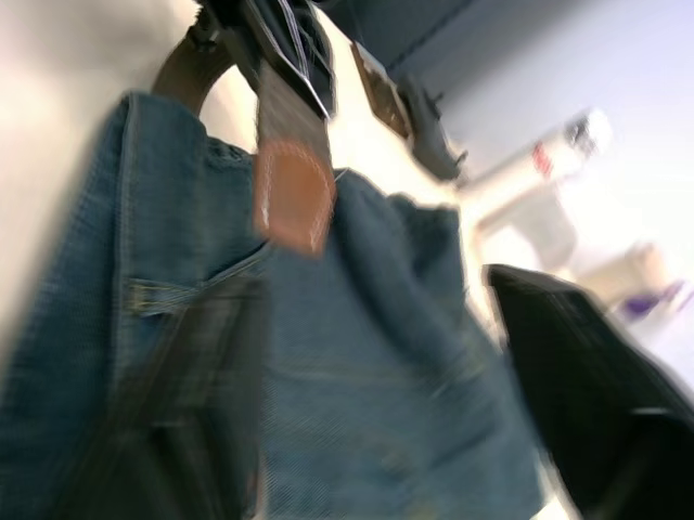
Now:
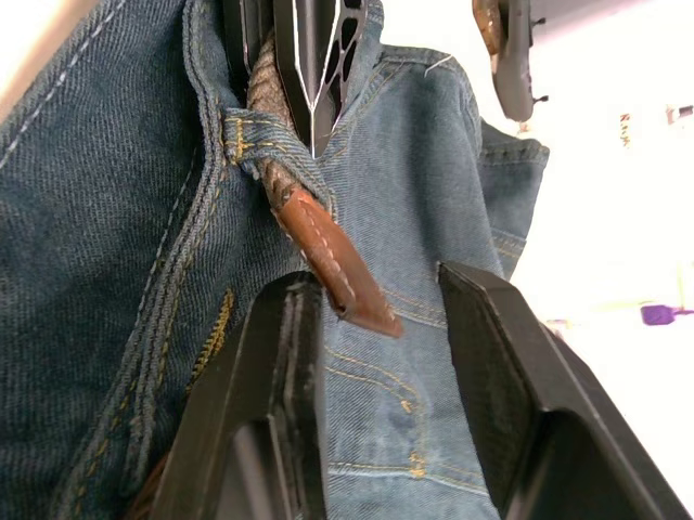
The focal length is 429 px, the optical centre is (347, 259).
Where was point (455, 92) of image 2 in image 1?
[355, 200]
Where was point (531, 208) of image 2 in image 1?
[459, 261]
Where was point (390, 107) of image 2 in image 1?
hidden
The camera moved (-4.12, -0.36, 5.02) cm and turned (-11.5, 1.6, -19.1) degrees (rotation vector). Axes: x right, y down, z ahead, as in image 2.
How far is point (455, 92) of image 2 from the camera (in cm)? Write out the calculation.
Same point in image 1: (355, 200)
Lens distortion: small
Corrected for the turn = (355, 200) rotated by (11.5, -1.6, 19.1) degrees = (378, 115)
Disparity in x = 378 - 455 = -77 px
Pixels from centre = 378 - 347 = 31 px
Depth = (focal length * move right - pixels from centre * move ahead) / disparity = (429 * (-4.12) - 31 * 5.02) / (-77) = (-1767.48 - 155.62) / (-77) = -1923.1 / (-77) = 25.0 cm
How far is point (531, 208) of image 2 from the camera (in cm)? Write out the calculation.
Same point in image 1: (459, 261)
Lens distortion: small
Corrected for the turn = (459, 261) rotated by (11.5, -1.6, 19.1) degrees = (455, 211)
Disparity in x = 455 - 531 = -76 px
Pixels from centre = 455 - 347 = 108 px
Depth = (focal length * move right - pixels from centre * move ahead) / disparity = (429 * (-4.12) - 108 * 5.02) / (-76) = (-1767.48 - 542.16) / (-76) = -2309.64 / (-76) = 30.4 cm
